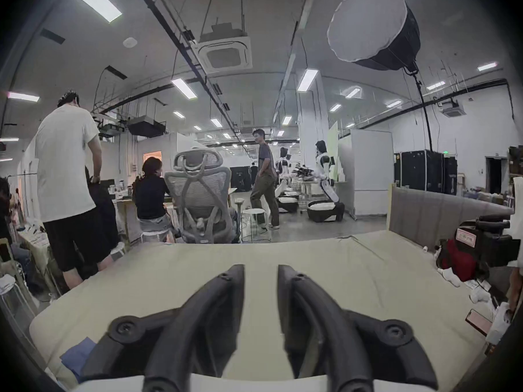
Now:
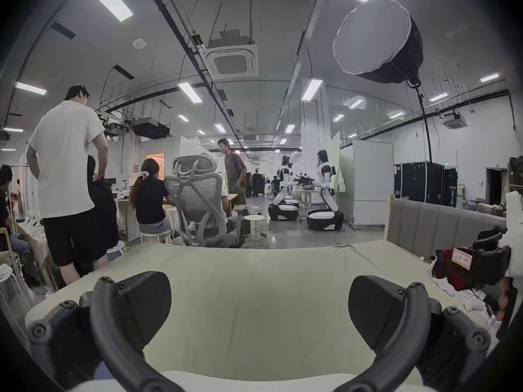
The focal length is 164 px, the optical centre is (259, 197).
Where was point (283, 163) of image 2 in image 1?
[282, 155]
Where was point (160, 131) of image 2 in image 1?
[156, 129]
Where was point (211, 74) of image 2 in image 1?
[204, 68]
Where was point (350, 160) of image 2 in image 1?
[349, 150]
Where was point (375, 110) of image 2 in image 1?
[372, 99]
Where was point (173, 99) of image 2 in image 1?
[168, 96]
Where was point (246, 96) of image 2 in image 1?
[241, 89]
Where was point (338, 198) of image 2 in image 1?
[338, 188]
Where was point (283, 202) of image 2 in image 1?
[283, 194]
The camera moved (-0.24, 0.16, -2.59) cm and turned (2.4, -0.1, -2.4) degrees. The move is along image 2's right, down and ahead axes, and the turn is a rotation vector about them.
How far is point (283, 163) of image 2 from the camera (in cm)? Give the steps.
In image 1: (282, 155)
Lens distortion: small
Without the rotation = (282, 155) rotated by (-2.4, 0.1, 2.4) degrees = (284, 163)
Parallax in x = 284 - 283 = 1 px, too small to triangulate
Depth ≈ 391.7 cm
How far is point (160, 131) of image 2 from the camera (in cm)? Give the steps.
In image 1: (156, 129)
Lens distortion: too large to triangulate
Depth ≈ 568.7 cm
